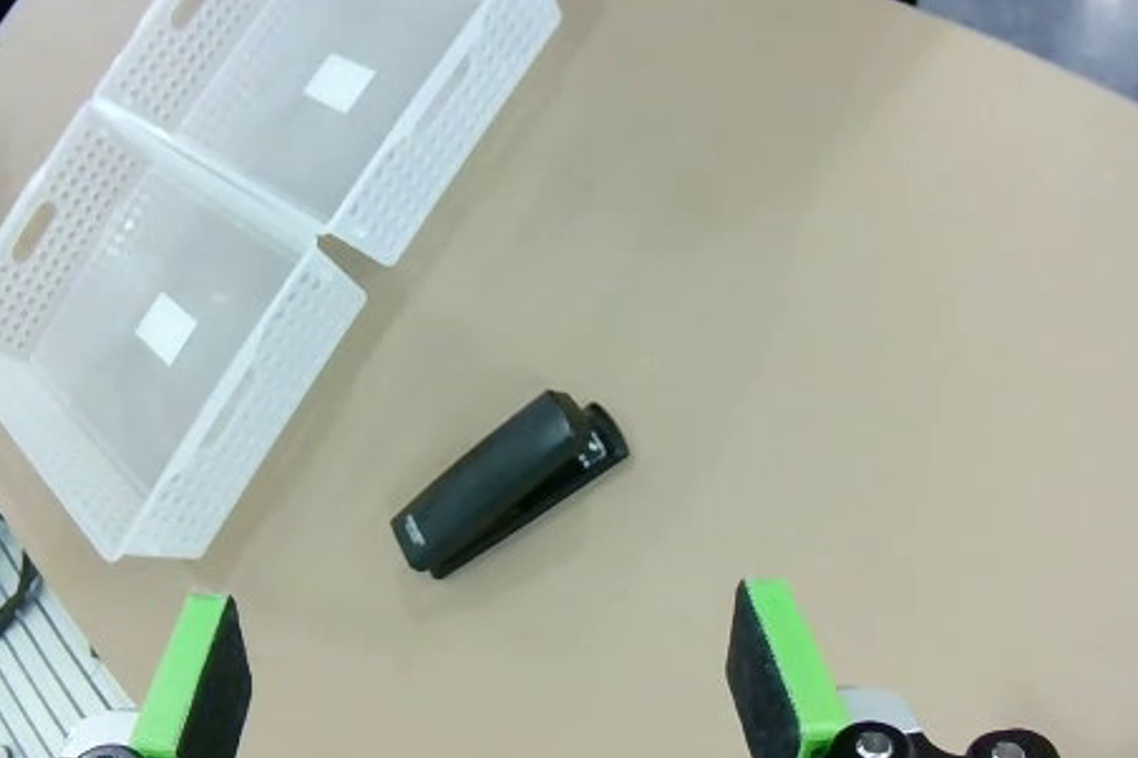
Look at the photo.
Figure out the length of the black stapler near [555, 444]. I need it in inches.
4.7 inches
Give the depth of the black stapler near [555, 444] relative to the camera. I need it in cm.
41.6 centimeters
